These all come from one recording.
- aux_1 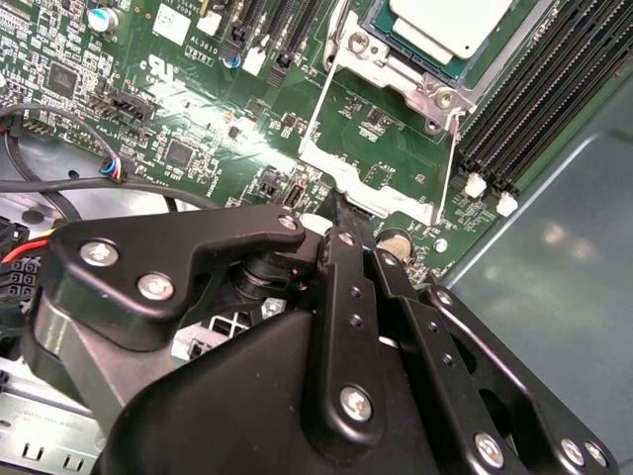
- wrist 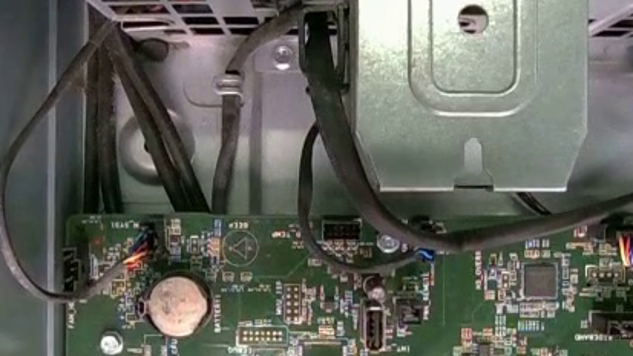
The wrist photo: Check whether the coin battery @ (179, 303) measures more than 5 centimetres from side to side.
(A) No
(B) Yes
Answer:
(A) No
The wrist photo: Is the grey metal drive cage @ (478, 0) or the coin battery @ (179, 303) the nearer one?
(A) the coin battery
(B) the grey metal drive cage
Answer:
(B) the grey metal drive cage
